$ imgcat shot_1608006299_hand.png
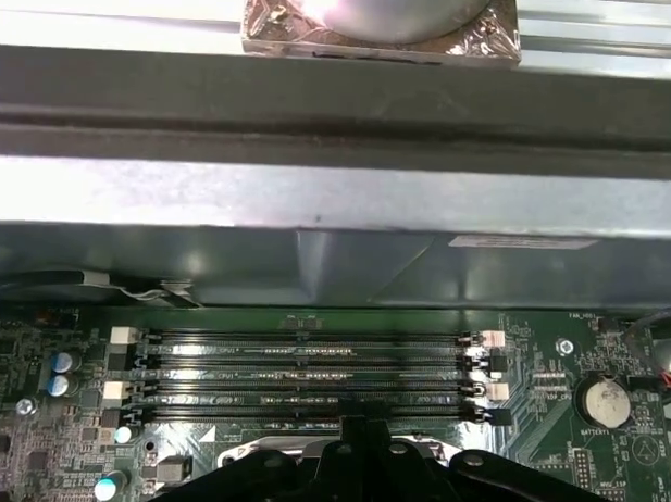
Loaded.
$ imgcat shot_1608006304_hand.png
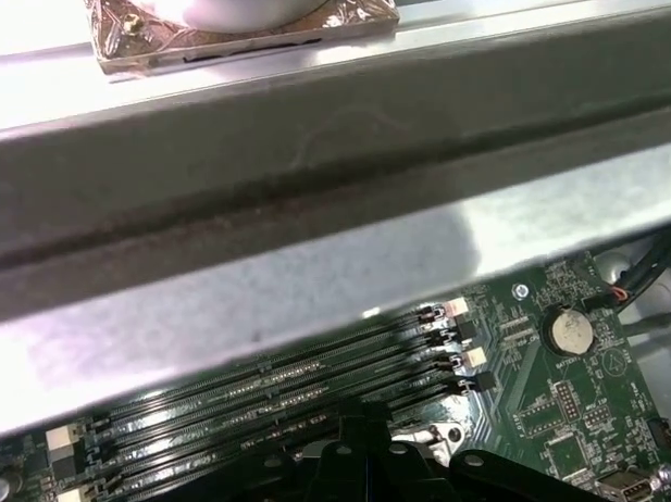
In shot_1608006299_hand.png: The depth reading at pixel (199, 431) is 177 mm.
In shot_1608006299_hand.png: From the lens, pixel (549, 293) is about 166 mm away.
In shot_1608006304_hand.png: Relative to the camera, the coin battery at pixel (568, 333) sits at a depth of 189 mm.
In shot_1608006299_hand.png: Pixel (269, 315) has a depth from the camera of 189 mm.
